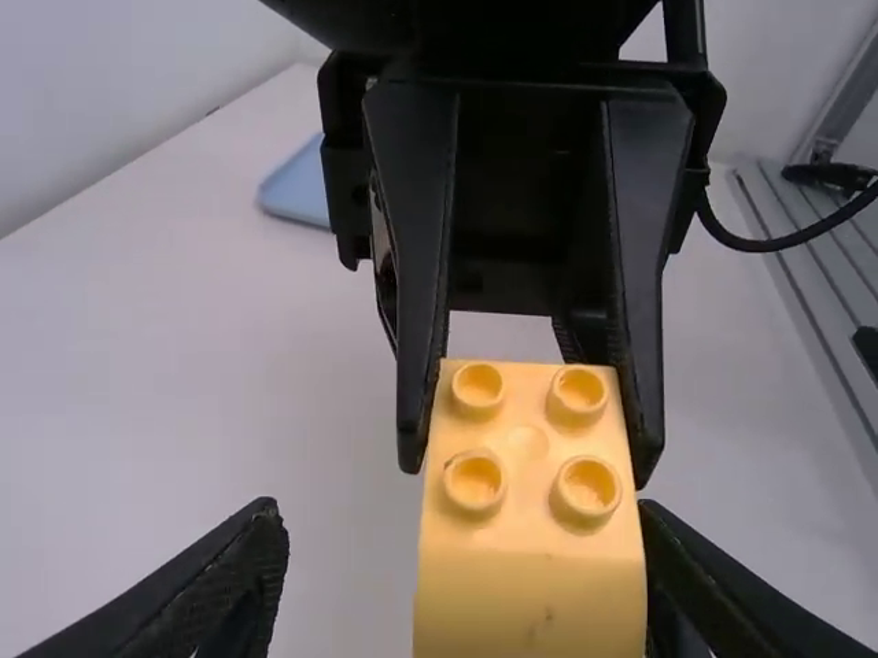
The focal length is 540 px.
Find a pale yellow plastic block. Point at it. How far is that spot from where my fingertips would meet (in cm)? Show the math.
Where the fingertips would meet: at (453, 528), depth ≈ 9.5 cm
Pale yellow plastic block: at (528, 536), depth ≈ 7.3 cm
Ahead = object depth − fingertip depth = 7.3 − 9.5 = -2.2 cm
Right of the fingertips ≈ 1.0 cm
Down from the fingertips ≈ -0.7 cm
Total distance = √(ahead² + right² + down²) = √((-2.2)² + 1.0² + (-0.7)²) = 2.5 cm
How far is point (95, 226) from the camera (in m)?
0.439
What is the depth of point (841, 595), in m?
0.303
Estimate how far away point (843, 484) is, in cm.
36.6
